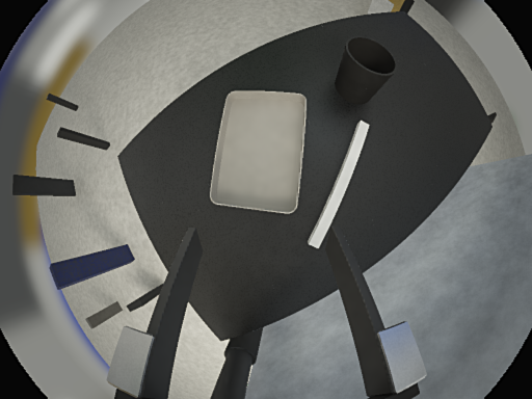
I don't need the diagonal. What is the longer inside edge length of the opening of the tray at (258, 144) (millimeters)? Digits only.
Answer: 243
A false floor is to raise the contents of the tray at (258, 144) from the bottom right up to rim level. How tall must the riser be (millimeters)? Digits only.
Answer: 32
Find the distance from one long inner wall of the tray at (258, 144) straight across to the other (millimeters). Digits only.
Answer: 166
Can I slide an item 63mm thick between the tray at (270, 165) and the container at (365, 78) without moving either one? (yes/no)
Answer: Yes
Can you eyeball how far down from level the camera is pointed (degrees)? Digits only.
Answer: 84
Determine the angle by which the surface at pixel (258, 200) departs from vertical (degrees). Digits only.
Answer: 90
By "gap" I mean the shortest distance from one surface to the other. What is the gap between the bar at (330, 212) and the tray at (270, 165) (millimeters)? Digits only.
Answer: 54
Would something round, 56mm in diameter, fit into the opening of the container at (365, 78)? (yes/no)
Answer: Yes
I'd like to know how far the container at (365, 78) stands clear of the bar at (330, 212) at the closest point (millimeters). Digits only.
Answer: 52
